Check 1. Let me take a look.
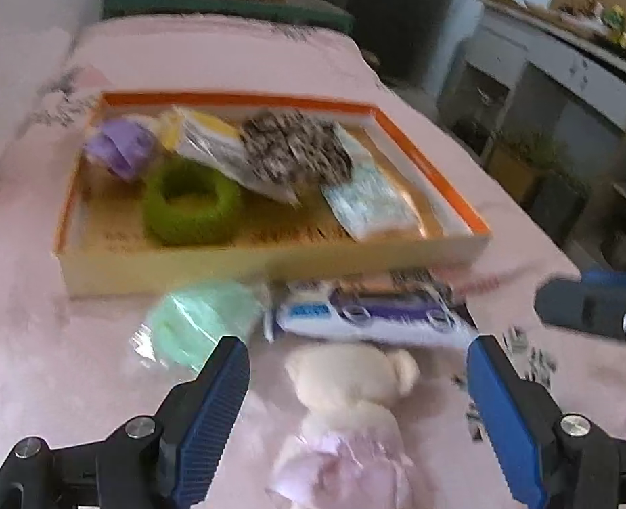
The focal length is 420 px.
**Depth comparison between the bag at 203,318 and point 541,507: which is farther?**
The bag at 203,318 lies farther out.

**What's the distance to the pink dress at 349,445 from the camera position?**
Around 14.9 centimetres.

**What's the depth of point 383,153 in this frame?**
Estimated at 42.2 centimetres.

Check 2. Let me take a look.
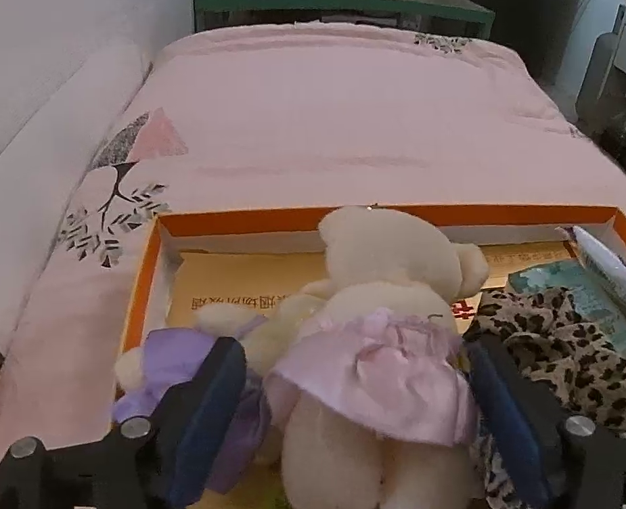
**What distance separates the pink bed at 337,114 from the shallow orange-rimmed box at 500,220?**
Looks like 19.8 centimetres.

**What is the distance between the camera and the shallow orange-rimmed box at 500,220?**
Around 22.9 centimetres.

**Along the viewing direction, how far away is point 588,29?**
Its depth is about 167.4 centimetres.

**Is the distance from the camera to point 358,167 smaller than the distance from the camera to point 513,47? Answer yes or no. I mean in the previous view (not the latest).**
Yes

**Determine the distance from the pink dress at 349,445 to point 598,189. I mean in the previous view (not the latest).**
That's roughly 134.0 centimetres.

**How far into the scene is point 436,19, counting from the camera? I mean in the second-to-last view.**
Somewhere near 225.3 centimetres.

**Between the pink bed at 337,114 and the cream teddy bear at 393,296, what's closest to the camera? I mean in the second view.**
Going with the cream teddy bear.

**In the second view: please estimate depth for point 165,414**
The depth is 7.9 centimetres.

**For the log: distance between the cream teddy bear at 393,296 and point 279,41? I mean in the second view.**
roughly 49.1 centimetres

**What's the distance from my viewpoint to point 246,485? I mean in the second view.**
It's about 14.3 centimetres away.

